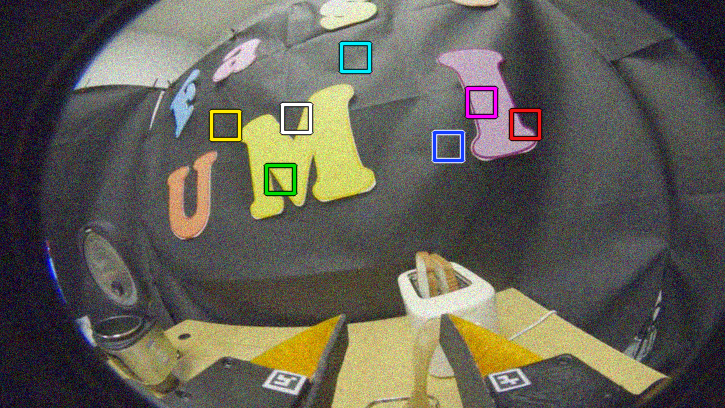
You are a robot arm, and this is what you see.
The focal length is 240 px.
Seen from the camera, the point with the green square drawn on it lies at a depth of 56.4 cm.
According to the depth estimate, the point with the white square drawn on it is 56.2 cm from the camera.
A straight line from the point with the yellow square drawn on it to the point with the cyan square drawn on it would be 45.7 cm long.
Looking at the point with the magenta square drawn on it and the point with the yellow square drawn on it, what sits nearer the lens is the point with the magenta square drawn on it.
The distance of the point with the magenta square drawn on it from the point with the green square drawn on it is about 48.2 cm.
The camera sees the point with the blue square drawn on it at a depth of 44.0 cm.
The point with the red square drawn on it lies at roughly 39.1 cm from the camera.
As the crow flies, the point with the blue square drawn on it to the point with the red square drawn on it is 17.6 cm.
